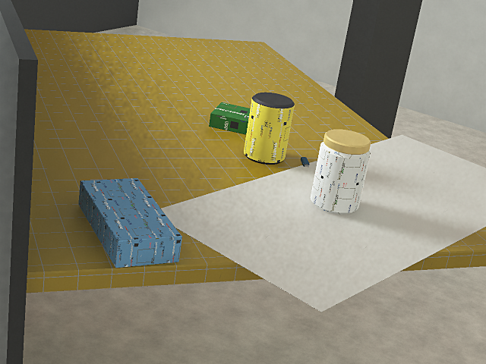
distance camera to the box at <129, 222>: 1.11 meters.
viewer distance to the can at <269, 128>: 1.44 meters.
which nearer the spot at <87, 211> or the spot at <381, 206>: The spot at <87, 211>.
